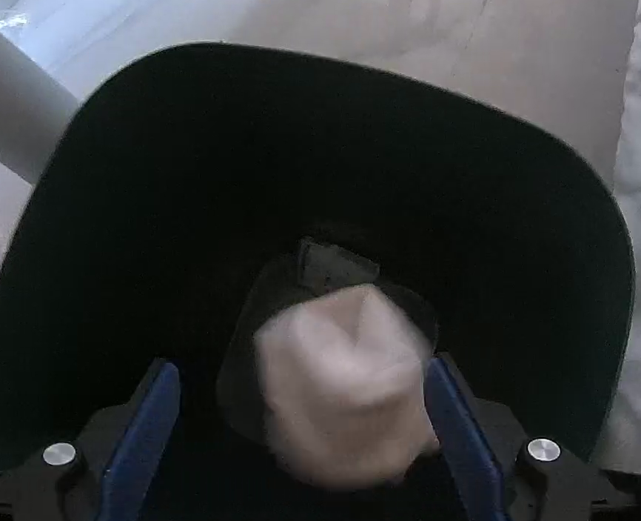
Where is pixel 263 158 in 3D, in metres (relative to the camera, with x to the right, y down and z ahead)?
(-0.032, -0.056, 0.246)

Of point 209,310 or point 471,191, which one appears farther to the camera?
point 209,310

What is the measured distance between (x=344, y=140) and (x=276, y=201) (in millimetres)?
127

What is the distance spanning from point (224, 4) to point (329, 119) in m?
0.431

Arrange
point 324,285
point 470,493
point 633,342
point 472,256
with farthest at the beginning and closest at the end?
point 324,285 → point 472,256 → point 633,342 → point 470,493

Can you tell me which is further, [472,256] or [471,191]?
[472,256]

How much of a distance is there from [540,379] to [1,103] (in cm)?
30.0

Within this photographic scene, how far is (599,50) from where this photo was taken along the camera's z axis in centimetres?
45.0

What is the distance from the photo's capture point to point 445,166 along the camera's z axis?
185 mm

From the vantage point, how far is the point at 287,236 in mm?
373

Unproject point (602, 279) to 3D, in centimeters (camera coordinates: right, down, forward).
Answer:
(10.1, 0.8, 14.1)

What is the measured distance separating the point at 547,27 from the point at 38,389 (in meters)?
0.612

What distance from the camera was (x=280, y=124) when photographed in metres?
0.203

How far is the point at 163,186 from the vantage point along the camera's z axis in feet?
0.724

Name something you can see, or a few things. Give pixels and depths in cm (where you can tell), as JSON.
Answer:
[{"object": "crumpled white tissue", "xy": [340, 395]}, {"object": "black trash bin", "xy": [153, 128], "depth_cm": 18.6}]

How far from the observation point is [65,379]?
0.197 metres

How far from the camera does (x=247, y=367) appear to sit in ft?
1.212

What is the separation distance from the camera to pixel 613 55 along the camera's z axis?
44.7cm
